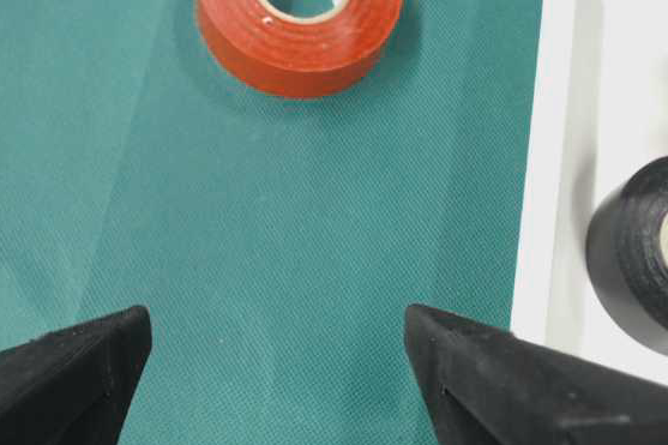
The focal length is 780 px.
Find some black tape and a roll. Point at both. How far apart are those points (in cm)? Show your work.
Black tape: pixel (624, 254), depth: about 26.2 cm
Roll: pixel (288, 56), depth: about 26.8 cm
Difference in the image plane: about 13.2 cm
Depth difference = 26.8 - 26.2 = 0.6 cm
Distance = sqrt(difference in the image plane^2 + depth difference^2) = sqrt(13.2^2 + 0.6^2) = 13.2 cm
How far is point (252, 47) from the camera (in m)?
0.268
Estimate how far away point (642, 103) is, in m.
0.300
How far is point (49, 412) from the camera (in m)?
0.107
